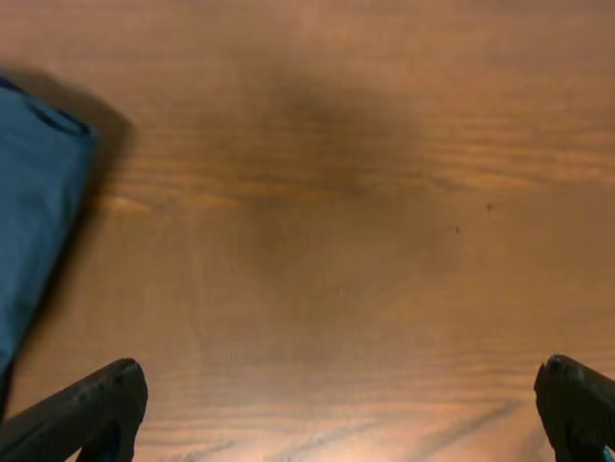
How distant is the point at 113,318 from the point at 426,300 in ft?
0.808

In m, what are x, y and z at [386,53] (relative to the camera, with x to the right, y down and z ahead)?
(0.076, -0.171, 0.395)

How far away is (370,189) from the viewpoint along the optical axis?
0.360 m

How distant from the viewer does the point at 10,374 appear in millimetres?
319

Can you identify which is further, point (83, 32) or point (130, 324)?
point (83, 32)

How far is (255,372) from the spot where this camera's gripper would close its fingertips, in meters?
0.243

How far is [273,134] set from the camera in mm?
372

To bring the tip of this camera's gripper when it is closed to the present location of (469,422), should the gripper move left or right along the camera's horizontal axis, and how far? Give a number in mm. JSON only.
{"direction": "right", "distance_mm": 120}

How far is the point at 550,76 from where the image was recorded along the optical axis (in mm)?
395

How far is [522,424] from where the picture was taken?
0.314 m

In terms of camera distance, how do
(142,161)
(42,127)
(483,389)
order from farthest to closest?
(142,161)
(483,389)
(42,127)

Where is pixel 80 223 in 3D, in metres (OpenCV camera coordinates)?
(-0.182, -0.006, 0.348)

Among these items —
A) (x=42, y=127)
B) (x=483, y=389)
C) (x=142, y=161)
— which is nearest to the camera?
(x=42, y=127)

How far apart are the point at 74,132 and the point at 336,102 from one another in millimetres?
210

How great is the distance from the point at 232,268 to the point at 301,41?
0.733 feet

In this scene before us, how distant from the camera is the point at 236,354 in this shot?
325 mm

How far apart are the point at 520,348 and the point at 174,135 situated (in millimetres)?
343

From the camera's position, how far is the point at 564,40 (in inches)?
16.00

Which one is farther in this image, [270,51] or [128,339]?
[270,51]

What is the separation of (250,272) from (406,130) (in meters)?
0.189

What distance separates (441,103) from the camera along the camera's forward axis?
1.258 ft

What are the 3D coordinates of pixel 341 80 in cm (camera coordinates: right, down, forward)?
(3.2, -14.0, 38.7)

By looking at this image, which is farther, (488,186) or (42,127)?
(488,186)

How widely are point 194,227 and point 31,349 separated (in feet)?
0.481

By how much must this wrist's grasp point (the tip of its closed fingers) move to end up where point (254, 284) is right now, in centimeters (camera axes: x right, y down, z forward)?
(-4.9, 0.9, 24.4)

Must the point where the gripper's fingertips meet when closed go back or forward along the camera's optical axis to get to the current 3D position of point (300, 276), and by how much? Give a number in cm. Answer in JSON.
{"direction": "forward", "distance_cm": 24.6}

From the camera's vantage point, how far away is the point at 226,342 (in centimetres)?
32.7
